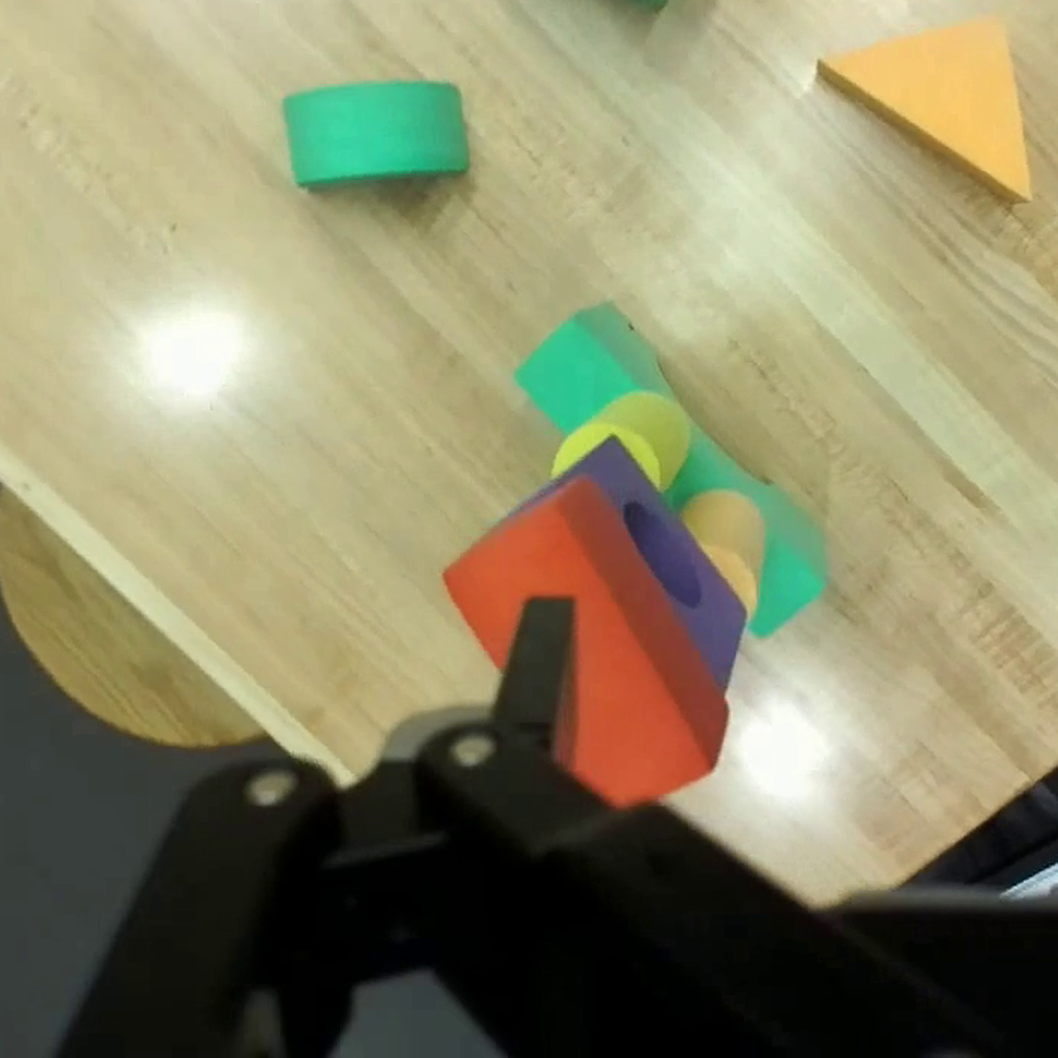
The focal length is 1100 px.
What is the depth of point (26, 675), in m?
1.84
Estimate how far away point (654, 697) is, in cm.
26.4
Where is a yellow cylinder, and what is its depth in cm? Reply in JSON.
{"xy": [649, 426], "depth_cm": 39.1}
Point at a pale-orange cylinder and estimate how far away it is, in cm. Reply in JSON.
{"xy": [730, 531], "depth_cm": 39.7}
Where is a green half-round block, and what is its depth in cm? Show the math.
Location: (376, 134)
Opposite edges: (287, 140), (463, 122)
Apparent size = √((463 − 287)² + (140 − 122)²) = 177 px
Real size ≈ 7.6 cm
Distance from the camera = focal length × real size / apparent size = 1100 × 7.6 / 177 = 47.2 cm
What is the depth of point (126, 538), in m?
0.58
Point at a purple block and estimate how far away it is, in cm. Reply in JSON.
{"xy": [718, 627], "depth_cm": 33.8}
